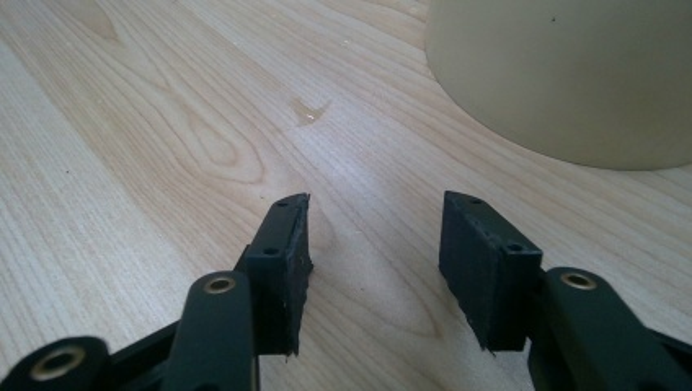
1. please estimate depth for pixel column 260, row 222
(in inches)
5 inches
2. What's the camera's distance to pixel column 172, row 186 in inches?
5 inches
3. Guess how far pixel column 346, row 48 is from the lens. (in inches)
7 inches
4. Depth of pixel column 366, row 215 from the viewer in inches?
5 inches
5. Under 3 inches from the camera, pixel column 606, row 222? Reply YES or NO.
NO
